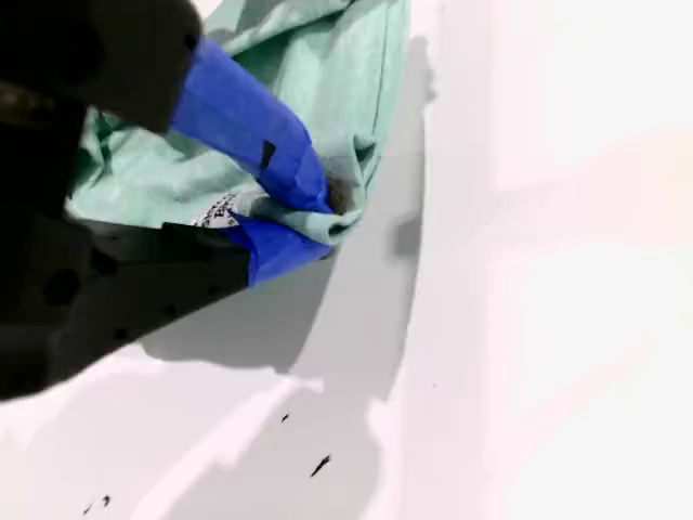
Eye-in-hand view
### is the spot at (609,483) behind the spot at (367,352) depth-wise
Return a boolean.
false

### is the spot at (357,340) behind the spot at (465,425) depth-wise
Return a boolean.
true

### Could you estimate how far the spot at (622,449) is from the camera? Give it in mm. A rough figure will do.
118 mm

